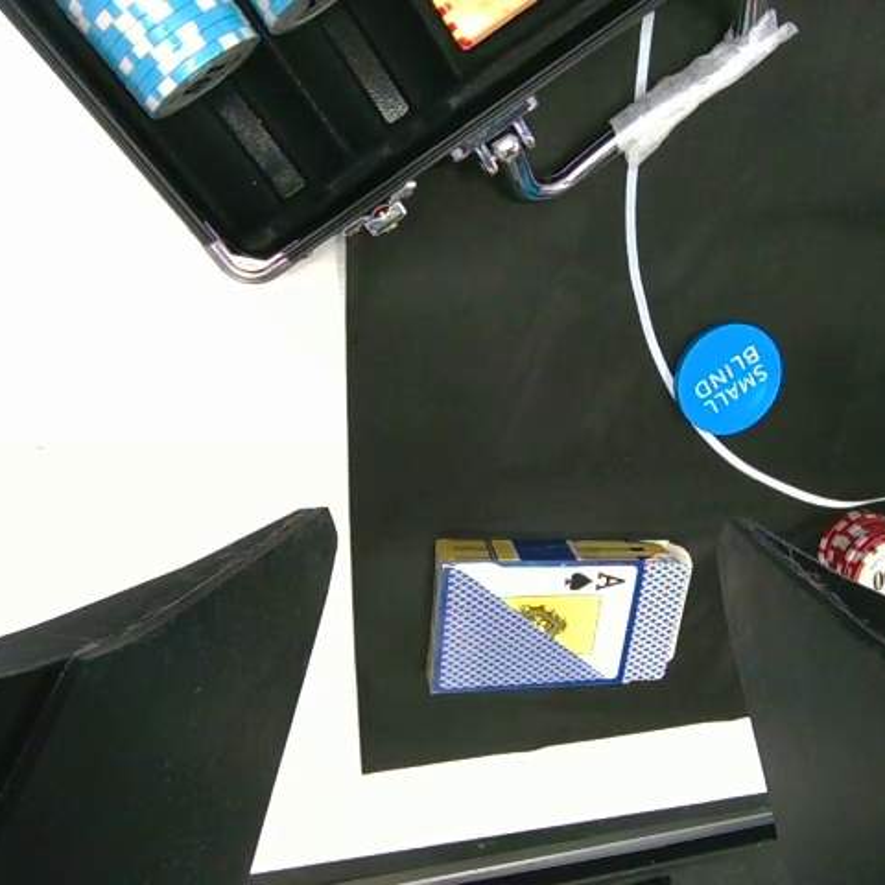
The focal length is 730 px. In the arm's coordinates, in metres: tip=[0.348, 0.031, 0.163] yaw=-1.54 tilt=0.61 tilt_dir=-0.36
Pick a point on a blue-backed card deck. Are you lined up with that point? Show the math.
Blue-backed card deck: at (554, 613)
Spot straight below the gripper: (440, 374)
Offset right in the picture ≈ 0.043 m
Offset up in the picture ≈ -0.105 m
Picture right, in the arm's axes = (cos(yaw), sin(yaw)) = (cos(-1.54), sin(-1.54)) = (0.031, -1.000)
Picture up, in the arm's axes = (-sin(yaw), cos(yaw)) = (1.000, 0.031)
Move = offset right × picture right + offset up × picture up = 0.043 × (0.031, -1.000) + (-0.105) × (1.000, 0.031) = (-0.104, -0.046) m
Goal = tip + move = (0.348, 0.031) + (-0.104, -0.046) = (0.244, -0.015) m
Length of the move = √((-0.104)² + (-0.046)²) = 0.114 m
Lined up (within 0.02 m)? 0.114 ≥ 0.02, so no
